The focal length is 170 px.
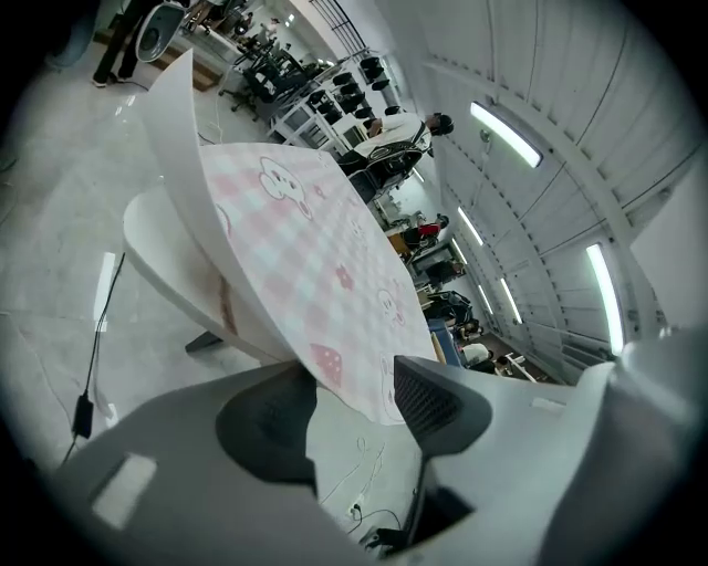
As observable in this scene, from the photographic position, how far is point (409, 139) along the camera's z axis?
0.907m

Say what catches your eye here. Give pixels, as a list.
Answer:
- table (149, 239)

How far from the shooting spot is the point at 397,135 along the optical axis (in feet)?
2.953

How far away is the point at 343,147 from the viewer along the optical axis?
1.318 m

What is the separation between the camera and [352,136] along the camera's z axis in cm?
135.5

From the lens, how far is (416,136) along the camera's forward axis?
897 mm

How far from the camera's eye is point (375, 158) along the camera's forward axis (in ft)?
3.258

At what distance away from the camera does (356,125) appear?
1249mm
